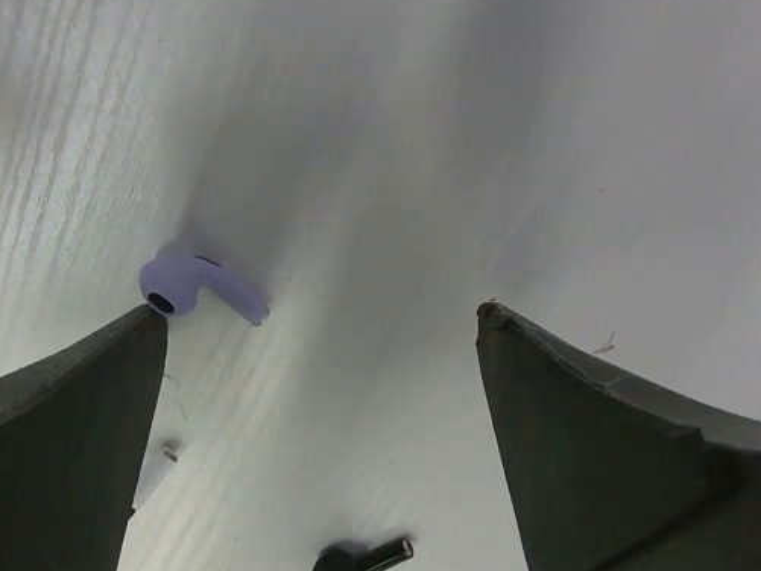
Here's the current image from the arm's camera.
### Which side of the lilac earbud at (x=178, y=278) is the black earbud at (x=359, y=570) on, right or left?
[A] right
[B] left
A

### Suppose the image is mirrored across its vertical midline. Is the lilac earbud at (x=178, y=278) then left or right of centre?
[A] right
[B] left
A

